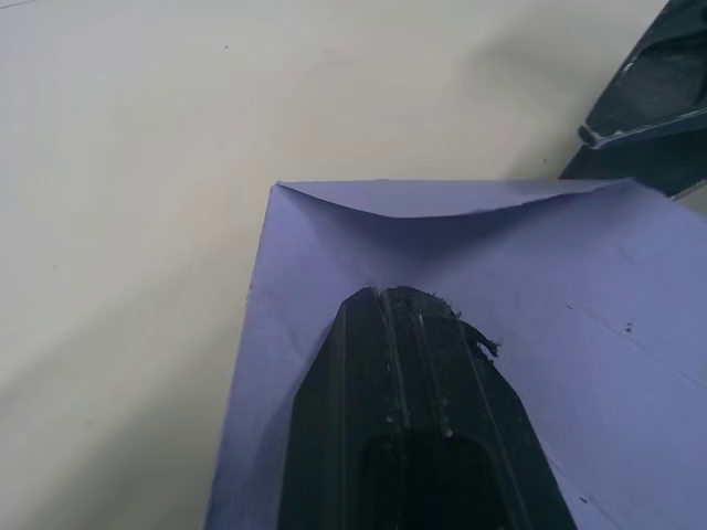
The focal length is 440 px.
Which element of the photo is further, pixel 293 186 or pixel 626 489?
pixel 293 186

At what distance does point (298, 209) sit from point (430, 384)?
0.057 meters

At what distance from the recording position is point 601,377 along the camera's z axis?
0.091m

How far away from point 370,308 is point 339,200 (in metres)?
0.036

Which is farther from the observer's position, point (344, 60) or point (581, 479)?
point (344, 60)

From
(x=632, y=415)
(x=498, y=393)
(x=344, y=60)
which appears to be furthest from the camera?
(x=344, y=60)

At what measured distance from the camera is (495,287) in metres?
0.102

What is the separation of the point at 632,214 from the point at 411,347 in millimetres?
77

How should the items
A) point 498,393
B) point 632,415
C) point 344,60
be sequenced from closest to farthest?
point 498,393
point 632,415
point 344,60

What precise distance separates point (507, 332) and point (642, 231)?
0.044m

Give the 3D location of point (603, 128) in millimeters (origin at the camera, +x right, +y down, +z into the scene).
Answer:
(51, -28, 88)

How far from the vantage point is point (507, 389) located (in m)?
0.064

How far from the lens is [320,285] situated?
0.306 feet

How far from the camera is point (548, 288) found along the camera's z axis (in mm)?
101

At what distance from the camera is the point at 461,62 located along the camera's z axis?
0.525 ft

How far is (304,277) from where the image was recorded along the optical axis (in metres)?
0.094

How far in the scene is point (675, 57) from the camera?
88mm

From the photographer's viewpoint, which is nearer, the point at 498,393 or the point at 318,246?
the point at 498,393

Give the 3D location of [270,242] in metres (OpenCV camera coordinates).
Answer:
(-0.019, -0.005, 0.101)

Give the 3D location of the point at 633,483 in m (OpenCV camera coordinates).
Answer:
(0.052, 0.041, 0.080)

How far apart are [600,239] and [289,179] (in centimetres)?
8.0

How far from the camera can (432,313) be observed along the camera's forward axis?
0.074 meters

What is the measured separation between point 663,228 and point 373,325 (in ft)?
0.275
